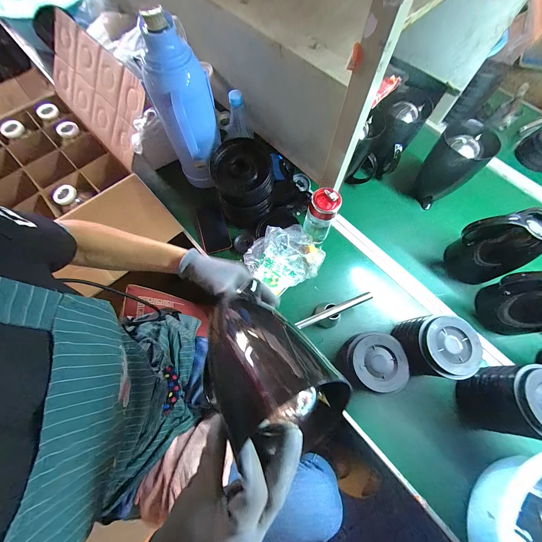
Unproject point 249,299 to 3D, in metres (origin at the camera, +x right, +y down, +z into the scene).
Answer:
(-0.031, 0.040, 0.346)

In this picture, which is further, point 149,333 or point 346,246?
point 346,246

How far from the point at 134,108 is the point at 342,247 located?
2.111 ft

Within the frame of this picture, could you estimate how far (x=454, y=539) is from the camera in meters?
0.457

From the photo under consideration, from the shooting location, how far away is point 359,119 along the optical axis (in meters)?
0.429

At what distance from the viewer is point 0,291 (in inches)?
7.27

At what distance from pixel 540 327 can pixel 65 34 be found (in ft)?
4.462

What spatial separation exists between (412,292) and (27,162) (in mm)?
1172

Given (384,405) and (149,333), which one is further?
(384,405)

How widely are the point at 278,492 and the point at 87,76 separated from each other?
988 mm

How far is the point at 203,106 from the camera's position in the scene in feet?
1.874

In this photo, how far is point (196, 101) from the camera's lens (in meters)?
0.551

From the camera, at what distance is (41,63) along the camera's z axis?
3.033 ft

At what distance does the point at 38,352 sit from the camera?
208 millimetres

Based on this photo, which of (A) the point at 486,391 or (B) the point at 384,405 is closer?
(A) the point at 486,391

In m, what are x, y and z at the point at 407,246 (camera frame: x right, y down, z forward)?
(0.423, -0.075, 0.752)

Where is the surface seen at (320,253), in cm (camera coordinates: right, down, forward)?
(12.2, -4.3, 59.7)

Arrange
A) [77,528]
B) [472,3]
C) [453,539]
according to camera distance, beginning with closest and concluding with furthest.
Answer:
[77,528] < [453,539] < [472,3]

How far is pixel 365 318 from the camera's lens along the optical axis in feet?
1.998

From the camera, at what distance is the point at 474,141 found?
2.026 ft

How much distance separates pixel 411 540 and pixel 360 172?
1.103 m

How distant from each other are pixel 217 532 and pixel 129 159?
0.810m

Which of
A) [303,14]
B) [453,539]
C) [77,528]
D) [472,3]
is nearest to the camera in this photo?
[77,528]
